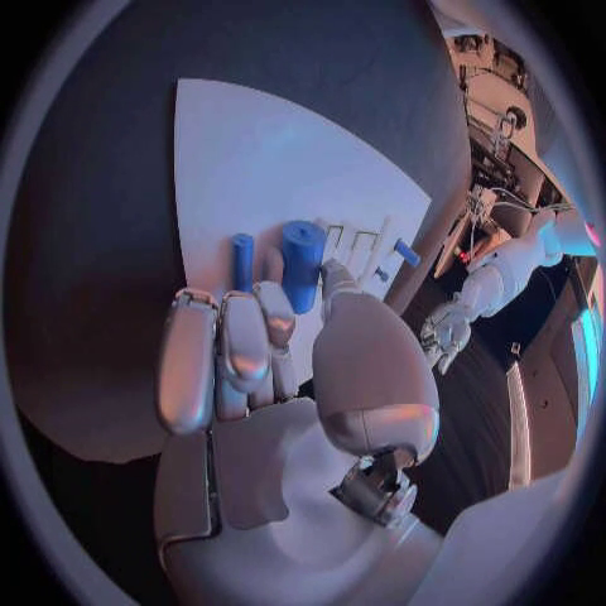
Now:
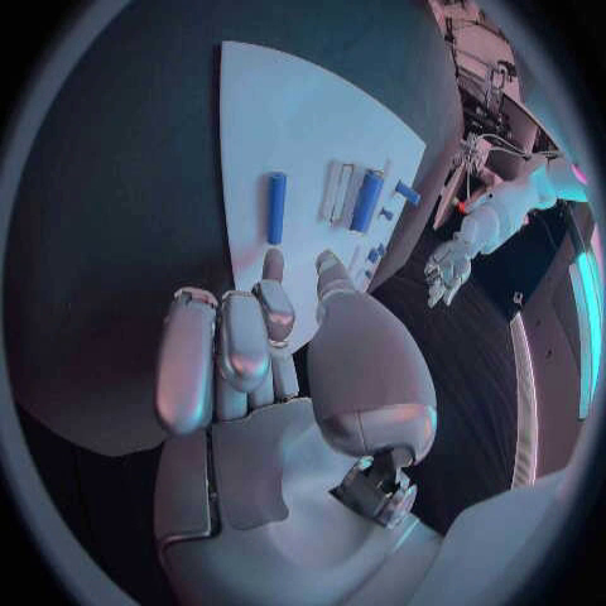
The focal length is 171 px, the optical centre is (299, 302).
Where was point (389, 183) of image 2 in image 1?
[387, 242]
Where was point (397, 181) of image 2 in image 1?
[396, 239]
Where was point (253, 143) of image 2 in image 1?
[215, 197]
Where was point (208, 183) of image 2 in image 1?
[166, 239]
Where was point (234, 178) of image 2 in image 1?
[193, 236]
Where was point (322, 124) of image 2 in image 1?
[305, 175]
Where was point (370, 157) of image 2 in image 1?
[365, 213]
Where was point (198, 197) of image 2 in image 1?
[155, 253]
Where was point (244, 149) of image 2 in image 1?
[205, 204]
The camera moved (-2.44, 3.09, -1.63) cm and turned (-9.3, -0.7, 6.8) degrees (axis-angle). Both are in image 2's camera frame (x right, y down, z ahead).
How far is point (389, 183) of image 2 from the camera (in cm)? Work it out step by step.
Match in image 1: (387, 242)
Lens distortion: too large to triangulate
Estimated depth: about 23.1 cm
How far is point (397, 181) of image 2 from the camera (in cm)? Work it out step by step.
Match in image 1: (396, 239)
Lens distortion: too large to triangulate
Estimated depth: about 24.4 cm
